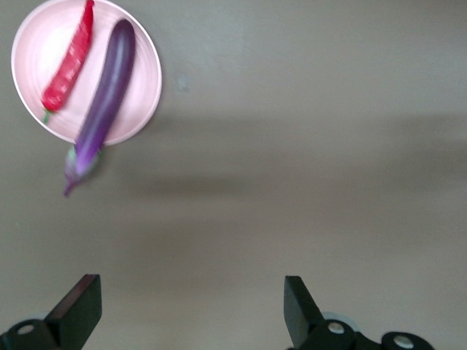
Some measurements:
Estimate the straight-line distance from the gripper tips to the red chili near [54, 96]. around 37.3 cm
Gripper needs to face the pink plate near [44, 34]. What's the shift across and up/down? left 22.1 cm, then up 21.6 cm
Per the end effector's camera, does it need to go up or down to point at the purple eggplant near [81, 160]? up
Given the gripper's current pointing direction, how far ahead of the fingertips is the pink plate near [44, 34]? around 27.6 cm
